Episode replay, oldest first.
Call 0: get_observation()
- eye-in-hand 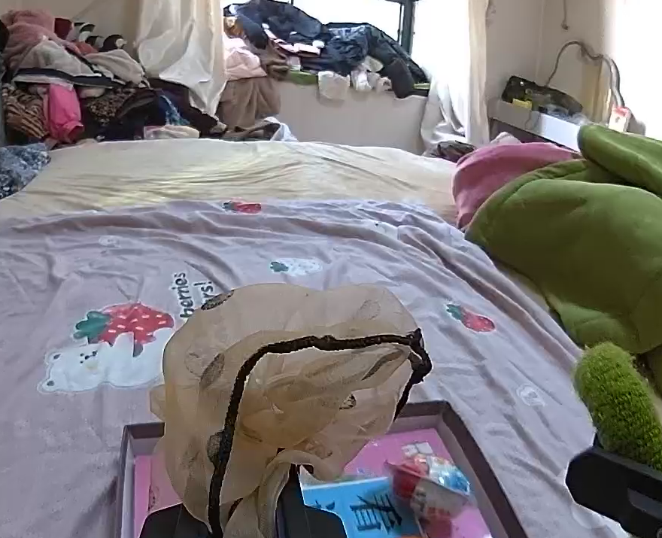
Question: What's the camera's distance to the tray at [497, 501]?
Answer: 33.5 cm

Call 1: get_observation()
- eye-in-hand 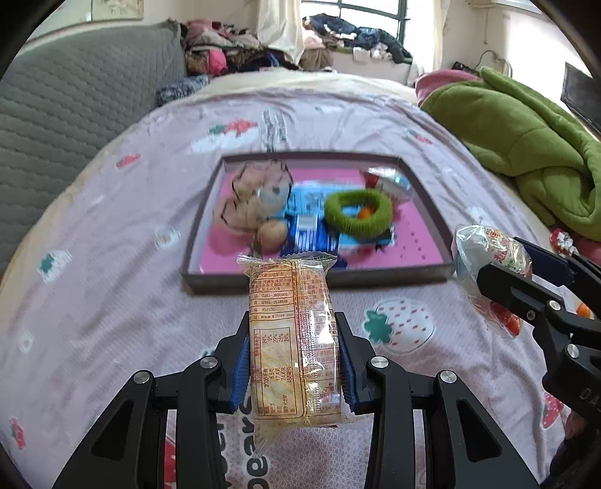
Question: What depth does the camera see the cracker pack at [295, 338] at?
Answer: 9.3 cm

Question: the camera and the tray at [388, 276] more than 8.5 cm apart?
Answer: Yes

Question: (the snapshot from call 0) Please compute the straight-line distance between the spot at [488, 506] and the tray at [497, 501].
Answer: 1.1 cm

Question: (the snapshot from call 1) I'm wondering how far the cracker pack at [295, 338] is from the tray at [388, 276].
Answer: 14.9 cm

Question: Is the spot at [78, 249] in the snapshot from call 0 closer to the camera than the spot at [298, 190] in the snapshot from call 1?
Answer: No

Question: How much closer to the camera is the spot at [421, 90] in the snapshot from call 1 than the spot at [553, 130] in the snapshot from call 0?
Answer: 199.6 cm

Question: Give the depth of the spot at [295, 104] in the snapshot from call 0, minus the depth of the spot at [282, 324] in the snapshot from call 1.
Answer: 257.1 cm

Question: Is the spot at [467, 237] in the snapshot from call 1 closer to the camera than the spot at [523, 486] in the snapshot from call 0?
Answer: Yes

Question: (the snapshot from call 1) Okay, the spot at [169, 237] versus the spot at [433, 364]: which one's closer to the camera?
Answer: The spot at [433, 364]

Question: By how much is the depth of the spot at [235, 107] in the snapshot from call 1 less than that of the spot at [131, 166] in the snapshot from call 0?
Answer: 60.8 cm

